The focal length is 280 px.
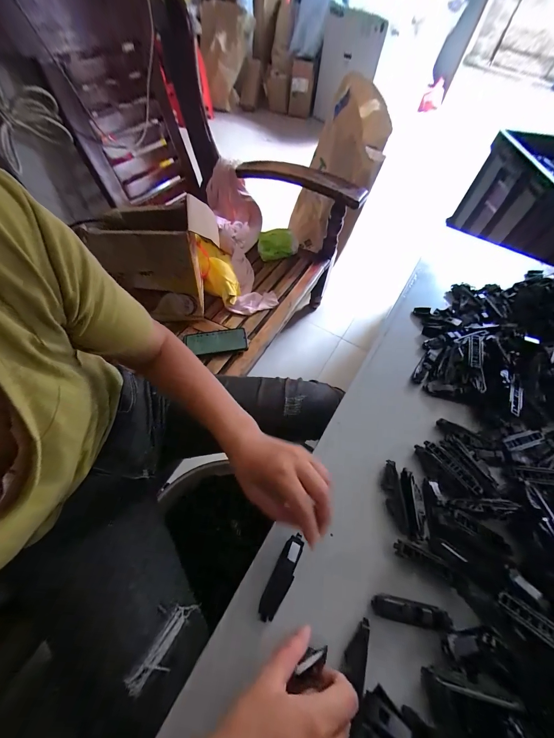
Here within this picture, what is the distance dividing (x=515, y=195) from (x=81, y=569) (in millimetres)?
1409

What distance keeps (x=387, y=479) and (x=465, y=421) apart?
15.6cm

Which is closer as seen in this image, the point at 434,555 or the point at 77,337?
the point at 77,337

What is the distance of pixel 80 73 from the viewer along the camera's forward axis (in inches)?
25.30

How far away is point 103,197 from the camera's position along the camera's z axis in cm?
75.5

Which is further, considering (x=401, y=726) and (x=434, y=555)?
(x=434, y=555)

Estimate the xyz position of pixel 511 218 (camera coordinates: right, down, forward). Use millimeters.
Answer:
(785, -504, 924)

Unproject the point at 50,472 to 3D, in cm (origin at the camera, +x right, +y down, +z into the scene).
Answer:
(-20.2, 9.2, 24.6)

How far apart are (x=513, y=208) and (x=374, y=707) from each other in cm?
126.6

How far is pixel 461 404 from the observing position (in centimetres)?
41.5

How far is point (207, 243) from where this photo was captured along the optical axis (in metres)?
0.969

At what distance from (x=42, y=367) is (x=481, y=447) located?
0.504 meters

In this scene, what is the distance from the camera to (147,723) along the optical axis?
0.295 meters

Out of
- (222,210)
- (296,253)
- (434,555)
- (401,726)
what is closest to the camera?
(401,726)

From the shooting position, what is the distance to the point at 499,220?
955mm

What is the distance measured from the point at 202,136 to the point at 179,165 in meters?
0.135

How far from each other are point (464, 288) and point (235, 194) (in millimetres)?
921

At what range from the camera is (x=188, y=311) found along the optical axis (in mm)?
791

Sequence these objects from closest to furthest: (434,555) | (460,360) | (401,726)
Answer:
(401,726) < (434,555) < (460,360)

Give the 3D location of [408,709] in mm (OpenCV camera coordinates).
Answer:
(118, 306, 247)

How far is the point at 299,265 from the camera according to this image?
995 mm

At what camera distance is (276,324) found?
82.4 cm

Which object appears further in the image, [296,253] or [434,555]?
[296,253]
